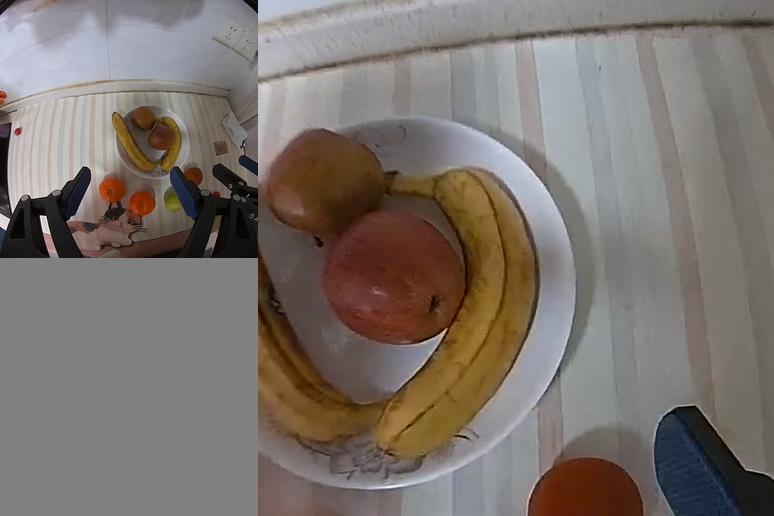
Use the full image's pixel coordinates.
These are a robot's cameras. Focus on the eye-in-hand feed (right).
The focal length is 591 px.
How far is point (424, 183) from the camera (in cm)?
33.0
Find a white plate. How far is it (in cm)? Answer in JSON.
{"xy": [553, 215], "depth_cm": 30.0}
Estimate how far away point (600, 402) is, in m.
0.289
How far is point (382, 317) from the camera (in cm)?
26.9
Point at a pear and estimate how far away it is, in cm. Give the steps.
Location: (325, 179)
Edges: (275, 215), (369, 148)
Apparent span = √((369 - 275)² + (215 - 148)²) = 115 px
Real span ≈ 6.0 cm
Depth = focal length · real span / apparent span = 591 · 6.0 / 115 = 30.8 cm
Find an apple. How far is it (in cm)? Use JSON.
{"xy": [391, 277], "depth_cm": 26.7}
